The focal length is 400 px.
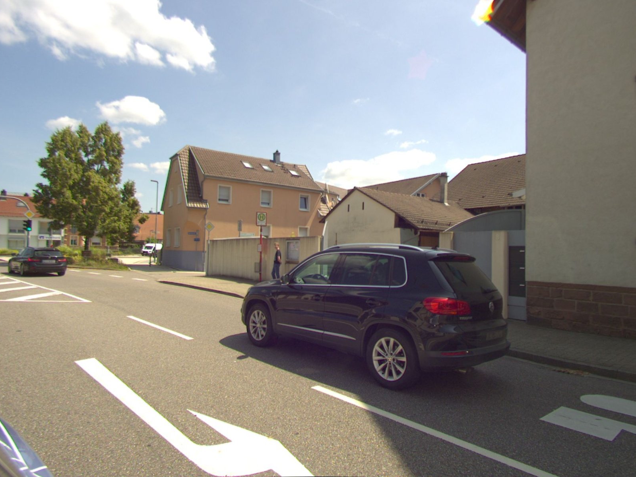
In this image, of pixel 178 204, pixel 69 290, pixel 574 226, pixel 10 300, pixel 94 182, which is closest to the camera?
pixel 574 226

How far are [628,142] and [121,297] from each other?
526 inches

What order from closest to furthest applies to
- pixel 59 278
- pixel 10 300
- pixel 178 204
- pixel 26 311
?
pixel 26 311 → pixel 10 300 → pixel 59 278 → pixel 178 204

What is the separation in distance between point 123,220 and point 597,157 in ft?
103

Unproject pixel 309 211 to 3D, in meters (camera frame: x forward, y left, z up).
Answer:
(34.88, 0.72, 2.29)

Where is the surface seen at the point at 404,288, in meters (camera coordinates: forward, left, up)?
(4.53, -0.99, -0.55)

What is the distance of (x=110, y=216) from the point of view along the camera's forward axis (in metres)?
33.7

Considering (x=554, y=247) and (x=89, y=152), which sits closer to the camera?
(x=554, y=247)

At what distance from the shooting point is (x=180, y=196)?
103 ft

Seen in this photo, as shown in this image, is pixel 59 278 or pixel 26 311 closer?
pixel 26 311

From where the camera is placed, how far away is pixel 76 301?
10.9m

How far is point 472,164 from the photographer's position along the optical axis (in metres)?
38.4

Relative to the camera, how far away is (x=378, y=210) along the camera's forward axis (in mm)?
23904

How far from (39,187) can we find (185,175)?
11.3 m

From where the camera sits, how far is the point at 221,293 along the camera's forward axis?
13.9 metres

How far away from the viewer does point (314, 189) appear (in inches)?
1377

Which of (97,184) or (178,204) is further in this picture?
(178,204)

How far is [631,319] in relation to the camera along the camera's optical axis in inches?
279

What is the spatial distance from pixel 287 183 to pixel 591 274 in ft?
91.7

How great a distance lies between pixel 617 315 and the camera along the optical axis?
23.9 ft

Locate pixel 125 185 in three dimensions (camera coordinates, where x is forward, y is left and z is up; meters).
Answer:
(33.37, 16.09, 4.32)

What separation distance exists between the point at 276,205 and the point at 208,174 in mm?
6077

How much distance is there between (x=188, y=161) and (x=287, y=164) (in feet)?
33.3
